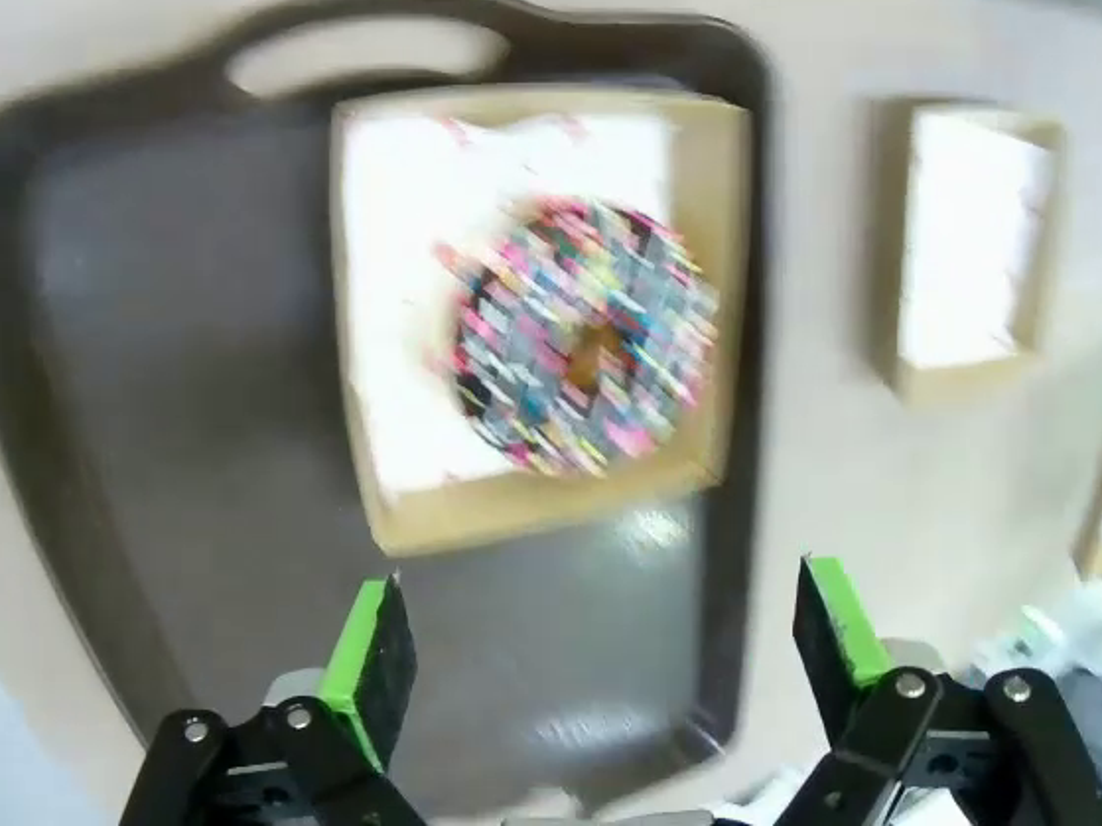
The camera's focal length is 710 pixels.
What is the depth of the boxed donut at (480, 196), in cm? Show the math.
Physical size ≈ 14.8 cm
Edge pixels: (540, 87), (540, 527)
Size in pixels = 527 - 87 = 440 px
Distance from the camera = focal length · physical size / size in pixels = 710 · 14.8 / 440 = 23.9 cm
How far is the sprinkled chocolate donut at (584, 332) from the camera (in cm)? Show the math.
Physical size ≈ 8.9 cm
Edge pixels: (547, 471), (617, 210)
Size in pixels = √((617 - 547)² + (471 - 210)²) = 270 px
Distance from the camera = focal length · physical size / size in pixels = 710 · 8.9 / 270 = 23.4 cm
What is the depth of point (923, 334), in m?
0.358
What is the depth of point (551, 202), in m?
0.243
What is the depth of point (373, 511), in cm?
22.1
